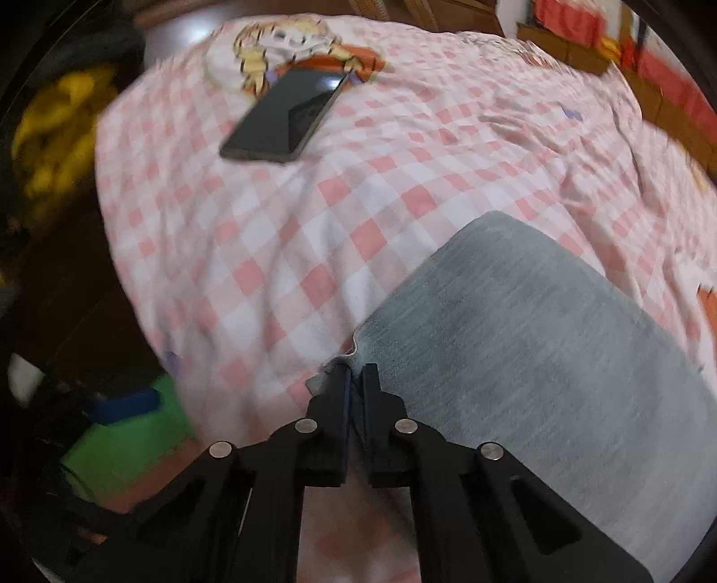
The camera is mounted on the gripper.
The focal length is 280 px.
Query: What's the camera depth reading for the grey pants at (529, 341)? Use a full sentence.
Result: The estimated depth of the grey pants at (529, 341) from the camera is 3.6 in.
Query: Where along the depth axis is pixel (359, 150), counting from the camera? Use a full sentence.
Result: The distance between the camera and pixel (359, 150) comes out to 6.1 in.
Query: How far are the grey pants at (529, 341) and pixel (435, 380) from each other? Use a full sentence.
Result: From the grey pants at (529, 341) to pixel (435, 380) it is 1.6 in.
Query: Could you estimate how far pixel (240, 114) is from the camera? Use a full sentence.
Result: The range from the camera to pixel (240, 114) is 8.4 in.
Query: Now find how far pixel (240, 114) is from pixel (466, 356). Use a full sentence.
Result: The Euclidean distance from pixel (466, 356) to pixel (240, 114) measures 11.3 in.
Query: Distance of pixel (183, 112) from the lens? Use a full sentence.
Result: The camera is separated from pixel (183, 112) by 8.4 in.
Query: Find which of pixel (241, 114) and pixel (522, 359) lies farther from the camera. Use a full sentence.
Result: Between pixel (241, 114) and pixel (522, 359), the object deeper in the scene is pixel (241, 114).
